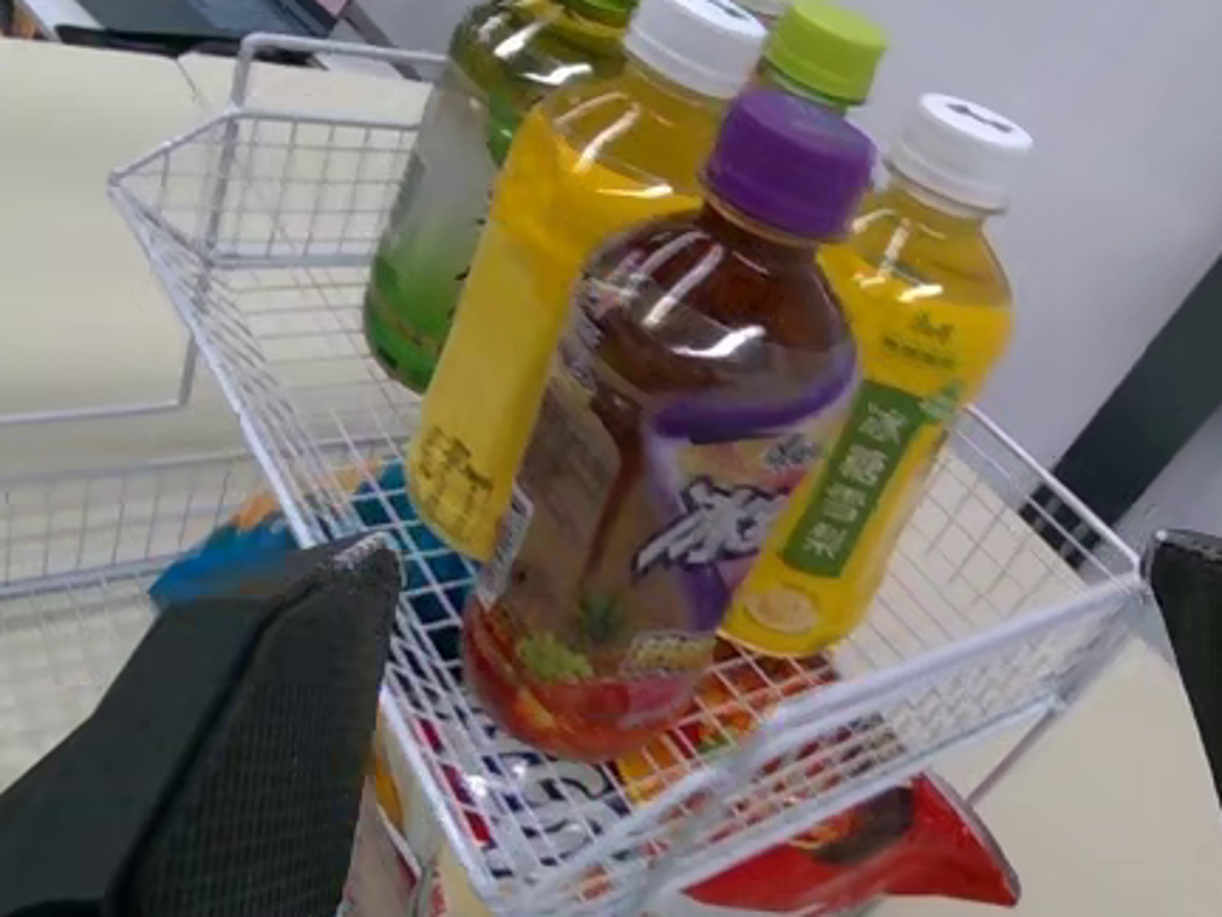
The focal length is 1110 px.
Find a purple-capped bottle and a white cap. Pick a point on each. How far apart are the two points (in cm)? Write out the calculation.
Purple-capped bottle: pixel (702, 380), depth ≈ 22.0 cm
White cap: pixel (688, 35), depth ≈ 24.6 cm
Gap in the image plane ≈ 7.9 cm
Depth gap = 24.6 - 22.0 = 2.6 cm
Straight-line distance = sqrt(gap in the image plane^2 + depth gap^2) = sqrt(7.9^2 + 2.6^2) = 8.3 cm
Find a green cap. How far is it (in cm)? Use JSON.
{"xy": [827, 49], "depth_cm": 28.1}
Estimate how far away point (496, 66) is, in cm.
30.1
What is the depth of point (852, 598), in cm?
31.4
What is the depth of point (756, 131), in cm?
20.9
